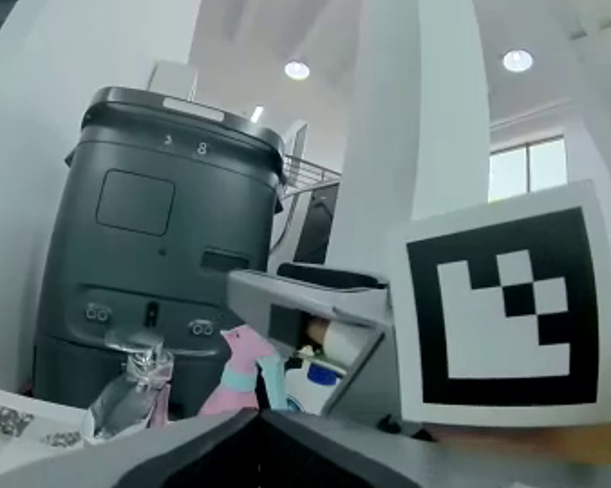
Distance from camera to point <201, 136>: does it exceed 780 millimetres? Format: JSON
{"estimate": false}
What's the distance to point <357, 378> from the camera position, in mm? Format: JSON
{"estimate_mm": 99}
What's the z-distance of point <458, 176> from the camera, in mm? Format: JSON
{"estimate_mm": 460}
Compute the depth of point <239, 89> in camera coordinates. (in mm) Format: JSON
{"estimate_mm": 5608}
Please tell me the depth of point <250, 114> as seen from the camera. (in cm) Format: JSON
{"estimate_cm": 597.2}
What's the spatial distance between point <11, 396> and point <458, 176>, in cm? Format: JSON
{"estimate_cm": 71.2}
